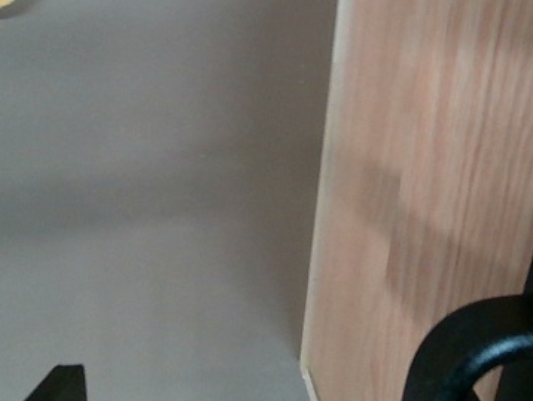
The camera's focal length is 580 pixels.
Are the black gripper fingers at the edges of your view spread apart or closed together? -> Spread apart
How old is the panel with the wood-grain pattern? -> I can't tell its age from the photo.
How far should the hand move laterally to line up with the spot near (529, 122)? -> Something like 0.079 m to the right.
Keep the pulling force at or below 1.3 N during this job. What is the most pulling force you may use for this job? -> I may use at most 1.3 N of pulling force.
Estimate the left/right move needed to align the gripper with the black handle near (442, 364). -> Looks like 0.045 m to the right.
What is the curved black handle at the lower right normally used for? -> Gripping and pulling
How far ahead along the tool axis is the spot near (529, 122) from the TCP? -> About 0.010 m, forward only.
